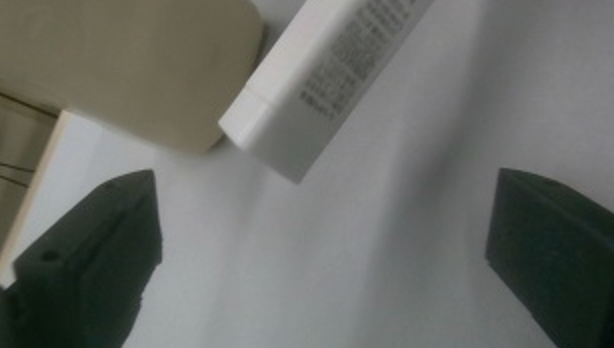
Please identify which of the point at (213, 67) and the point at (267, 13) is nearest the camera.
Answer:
the point at (213, 67)
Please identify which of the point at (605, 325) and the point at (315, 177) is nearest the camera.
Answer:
the point at (605, 325)
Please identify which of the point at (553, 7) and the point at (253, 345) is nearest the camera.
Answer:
the point at (553, 7)
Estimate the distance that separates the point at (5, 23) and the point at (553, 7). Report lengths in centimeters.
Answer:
16.7 cm
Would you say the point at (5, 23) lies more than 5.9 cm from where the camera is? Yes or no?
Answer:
yes
